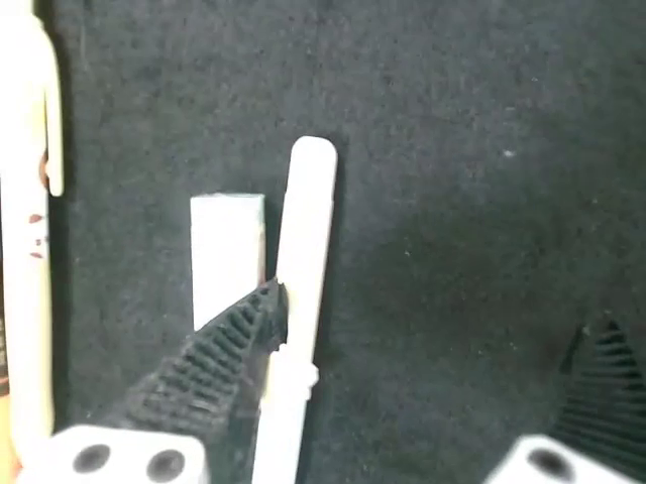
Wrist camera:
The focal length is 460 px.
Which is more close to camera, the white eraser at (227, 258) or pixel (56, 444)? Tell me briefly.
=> Pixel (56, 444) is nearer.
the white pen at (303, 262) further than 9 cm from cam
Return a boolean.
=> True
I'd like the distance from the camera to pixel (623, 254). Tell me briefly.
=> The camera is 12.1 cm from pixel (623, 254).
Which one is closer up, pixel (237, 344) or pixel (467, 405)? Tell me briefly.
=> Pixel (237, 344), it seems.
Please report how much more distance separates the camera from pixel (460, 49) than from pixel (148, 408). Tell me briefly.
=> by 2.8 cm
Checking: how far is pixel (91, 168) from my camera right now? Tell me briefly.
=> Roughly 12.9 cm from the viewpoint.
